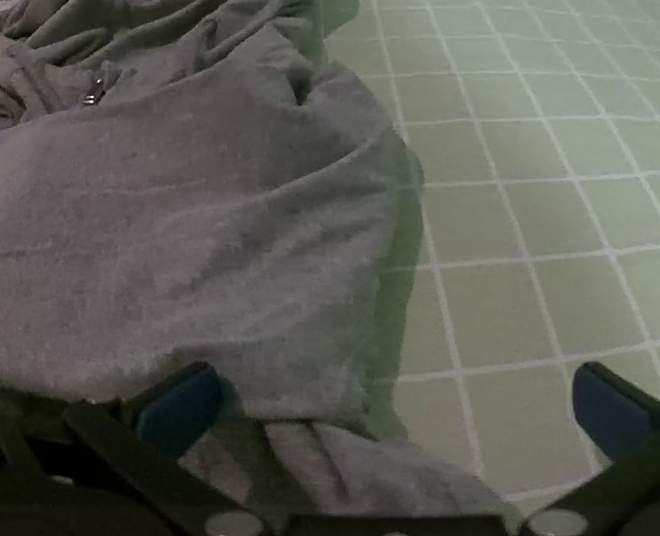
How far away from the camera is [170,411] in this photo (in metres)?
0.110

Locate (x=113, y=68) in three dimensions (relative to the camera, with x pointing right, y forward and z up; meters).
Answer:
(-0.134, 0.299, 0.117)

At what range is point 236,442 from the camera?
0.144 m

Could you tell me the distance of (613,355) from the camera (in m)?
0.186

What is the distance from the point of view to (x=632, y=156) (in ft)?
0.833

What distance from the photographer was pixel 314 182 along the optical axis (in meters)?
0.212

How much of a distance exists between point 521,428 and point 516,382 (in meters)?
0.018

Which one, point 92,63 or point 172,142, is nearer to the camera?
point 172,142

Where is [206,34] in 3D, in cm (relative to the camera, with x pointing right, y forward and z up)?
(-7.3, 28.6, 12.9)

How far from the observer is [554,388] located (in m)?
0.181

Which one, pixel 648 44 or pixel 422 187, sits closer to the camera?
pixel 422 187

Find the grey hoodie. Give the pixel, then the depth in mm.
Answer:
[130,192], 225 mm

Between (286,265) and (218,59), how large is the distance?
0.469ft

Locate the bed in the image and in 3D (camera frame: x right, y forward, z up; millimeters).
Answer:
(612, 199), at (133, 235, 31)

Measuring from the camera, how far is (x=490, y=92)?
29.1 cm

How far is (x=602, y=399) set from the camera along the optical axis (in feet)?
0.348

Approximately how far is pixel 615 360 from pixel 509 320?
1.74 inches

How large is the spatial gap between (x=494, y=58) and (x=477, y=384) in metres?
0.220
